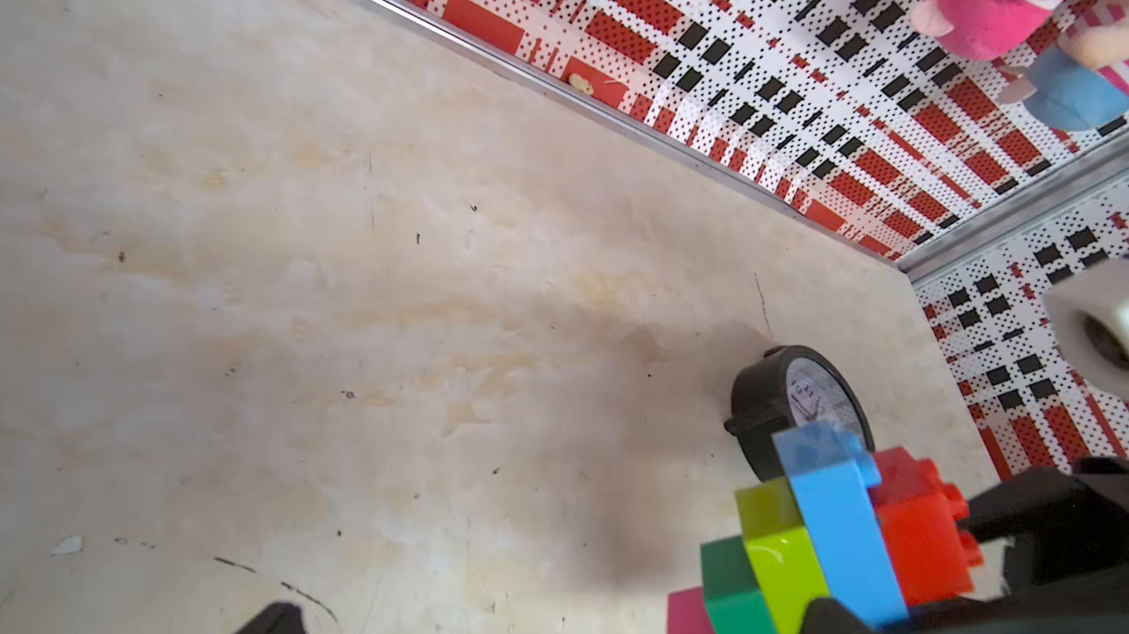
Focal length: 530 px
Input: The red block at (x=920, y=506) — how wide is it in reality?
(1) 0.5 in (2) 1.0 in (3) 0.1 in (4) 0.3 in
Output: (2)
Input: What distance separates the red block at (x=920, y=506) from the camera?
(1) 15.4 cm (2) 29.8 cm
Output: (1)
